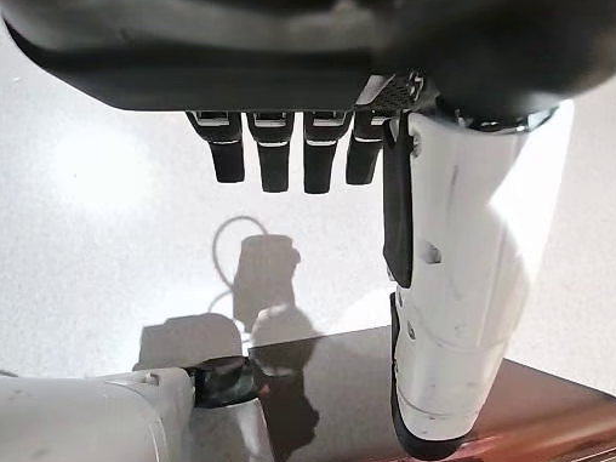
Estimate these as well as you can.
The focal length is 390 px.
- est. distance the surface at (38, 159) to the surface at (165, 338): 14 in
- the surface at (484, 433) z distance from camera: 11 in
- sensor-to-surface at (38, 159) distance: 25 in
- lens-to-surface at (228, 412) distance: 23 in
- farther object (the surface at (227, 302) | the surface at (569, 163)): The surface at (569, 163)
